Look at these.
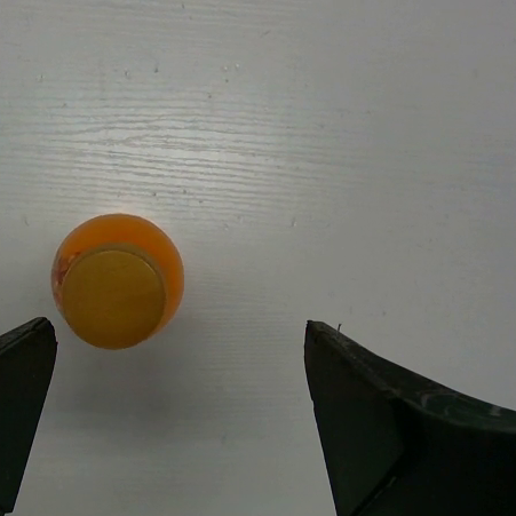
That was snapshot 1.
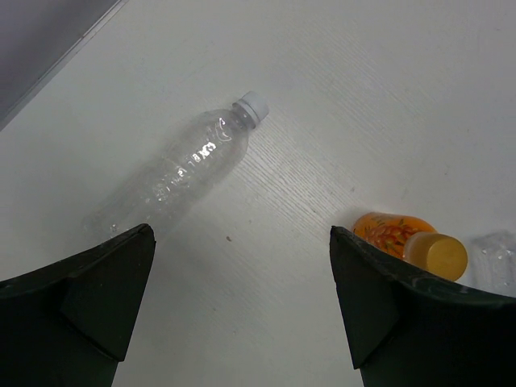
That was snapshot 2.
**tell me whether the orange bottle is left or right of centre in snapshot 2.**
Right.

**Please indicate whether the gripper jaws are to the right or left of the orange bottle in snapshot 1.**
Right.

